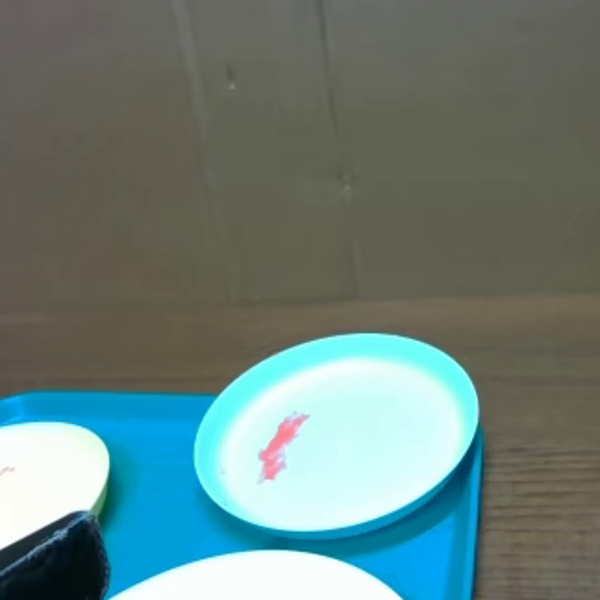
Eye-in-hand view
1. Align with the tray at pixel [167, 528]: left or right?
left
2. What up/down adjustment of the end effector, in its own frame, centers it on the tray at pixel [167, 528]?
It's 185 millimeters down.
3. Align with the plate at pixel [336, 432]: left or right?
left
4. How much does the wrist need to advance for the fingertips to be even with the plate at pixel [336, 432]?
I'd say 271 millimeters.
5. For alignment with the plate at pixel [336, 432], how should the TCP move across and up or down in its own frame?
Move 39 millimeters left and 161 millimeters down.
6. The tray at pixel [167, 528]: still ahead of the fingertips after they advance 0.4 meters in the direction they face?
Nope.
